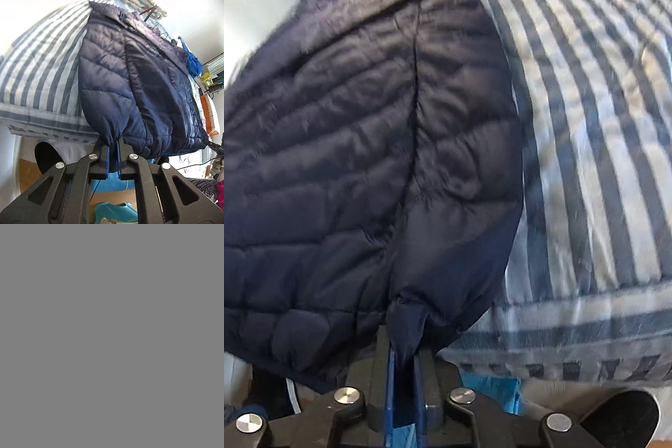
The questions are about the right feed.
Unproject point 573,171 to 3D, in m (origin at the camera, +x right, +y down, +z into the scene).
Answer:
(0.071, -0.029, 0.166)

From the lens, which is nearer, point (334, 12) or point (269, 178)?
point (269, 178)

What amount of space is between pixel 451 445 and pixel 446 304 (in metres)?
0.07

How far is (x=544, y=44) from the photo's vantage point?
0.21m

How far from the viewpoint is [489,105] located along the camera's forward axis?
7.17 inches

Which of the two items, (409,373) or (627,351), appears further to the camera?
(627,351)

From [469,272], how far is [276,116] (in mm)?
303

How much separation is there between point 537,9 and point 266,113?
327 mm

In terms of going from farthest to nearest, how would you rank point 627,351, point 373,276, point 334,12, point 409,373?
point 334,12, point 373,276, point 627,351, point 409,373

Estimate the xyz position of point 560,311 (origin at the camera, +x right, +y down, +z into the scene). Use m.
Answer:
(0.058, 0.043, 0.149)

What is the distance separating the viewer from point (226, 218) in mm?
246

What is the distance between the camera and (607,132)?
16.4cm

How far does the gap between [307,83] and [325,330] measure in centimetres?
27.0

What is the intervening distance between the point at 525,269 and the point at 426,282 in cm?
6.2

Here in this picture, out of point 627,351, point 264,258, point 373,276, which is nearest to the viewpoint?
point 627,351

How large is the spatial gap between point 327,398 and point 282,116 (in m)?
0.32

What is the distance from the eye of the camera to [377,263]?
6.73 inches

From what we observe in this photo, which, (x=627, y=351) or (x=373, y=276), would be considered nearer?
(x=627, y=351)

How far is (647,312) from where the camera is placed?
125mm

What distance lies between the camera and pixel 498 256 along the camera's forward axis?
0.488ft

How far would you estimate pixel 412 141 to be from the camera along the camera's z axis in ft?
0.65

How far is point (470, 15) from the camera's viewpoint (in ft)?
0.76

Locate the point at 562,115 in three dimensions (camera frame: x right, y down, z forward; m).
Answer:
(0.073, -0.067, 0.180)
